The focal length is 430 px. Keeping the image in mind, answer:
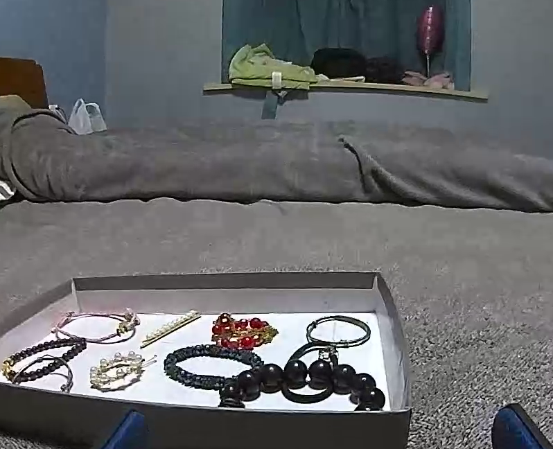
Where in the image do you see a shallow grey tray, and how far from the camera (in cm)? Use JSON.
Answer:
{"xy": [183, 429], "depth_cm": 17.0}

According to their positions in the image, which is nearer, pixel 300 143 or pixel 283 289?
pixel 283 289

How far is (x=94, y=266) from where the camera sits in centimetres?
51.8

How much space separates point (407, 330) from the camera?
300 millimetres

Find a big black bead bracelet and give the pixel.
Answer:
[304, 380]

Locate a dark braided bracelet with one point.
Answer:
(211, 363)

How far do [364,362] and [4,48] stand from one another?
200.1cm

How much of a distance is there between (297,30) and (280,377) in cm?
296.2

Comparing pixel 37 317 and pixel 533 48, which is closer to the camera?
pixel 37 317

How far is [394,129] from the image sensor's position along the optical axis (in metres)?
1.37

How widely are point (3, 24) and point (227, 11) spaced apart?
1.28 metres

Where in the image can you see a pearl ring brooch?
(117, 373)

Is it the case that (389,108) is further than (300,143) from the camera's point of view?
Yes

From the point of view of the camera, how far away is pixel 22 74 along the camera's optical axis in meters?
1.58

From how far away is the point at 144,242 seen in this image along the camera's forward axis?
0.62 m

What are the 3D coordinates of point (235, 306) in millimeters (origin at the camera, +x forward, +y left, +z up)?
(359, 35, -69)

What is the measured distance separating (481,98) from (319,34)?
3.981 ft

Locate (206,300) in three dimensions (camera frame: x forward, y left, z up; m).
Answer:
(0.363, 0.061, -0.064)

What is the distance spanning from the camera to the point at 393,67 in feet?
8.39

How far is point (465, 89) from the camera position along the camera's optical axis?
7.311 feet

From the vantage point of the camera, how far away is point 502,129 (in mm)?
2214

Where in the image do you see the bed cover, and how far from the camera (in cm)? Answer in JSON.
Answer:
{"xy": [529, 394], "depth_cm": 20.4}
